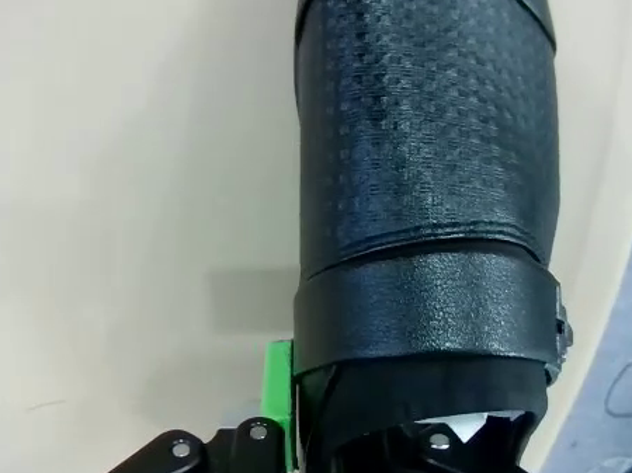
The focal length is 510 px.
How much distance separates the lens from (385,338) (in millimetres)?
100

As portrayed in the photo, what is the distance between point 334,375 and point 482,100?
0.069m

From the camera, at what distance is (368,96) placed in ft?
0.368

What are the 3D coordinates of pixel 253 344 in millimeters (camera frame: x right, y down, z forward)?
(-25, 43, 201)

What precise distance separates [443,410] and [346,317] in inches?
1.09

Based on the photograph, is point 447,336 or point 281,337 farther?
point 281,337

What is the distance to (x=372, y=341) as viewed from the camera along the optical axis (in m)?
0.101

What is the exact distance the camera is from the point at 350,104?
0.375 ft

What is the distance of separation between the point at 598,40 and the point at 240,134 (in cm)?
14.4

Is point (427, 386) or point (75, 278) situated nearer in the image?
point (427, 386)

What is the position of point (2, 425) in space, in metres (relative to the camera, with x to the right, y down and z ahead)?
(-0.156, 0.096, 0.209)

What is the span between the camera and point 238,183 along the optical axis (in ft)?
0.585

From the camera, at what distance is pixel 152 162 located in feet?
0.568

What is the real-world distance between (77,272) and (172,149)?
0.063 meters

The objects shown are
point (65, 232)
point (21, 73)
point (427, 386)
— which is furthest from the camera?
point (65, 232)

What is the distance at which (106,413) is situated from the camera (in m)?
0.208

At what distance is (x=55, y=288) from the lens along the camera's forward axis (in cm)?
18.6

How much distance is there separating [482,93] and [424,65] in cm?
1.5

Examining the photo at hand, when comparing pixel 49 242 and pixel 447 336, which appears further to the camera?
pixel 49 242

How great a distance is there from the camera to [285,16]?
16.0cm

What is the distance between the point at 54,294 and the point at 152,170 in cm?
6.8

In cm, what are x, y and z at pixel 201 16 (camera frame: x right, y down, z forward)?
(-3.8, -7.4, 15.8)

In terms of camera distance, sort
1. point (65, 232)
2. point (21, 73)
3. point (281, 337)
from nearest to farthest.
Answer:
1. point (21, 73)
2. point (65, 232)
3. point (281, 337)
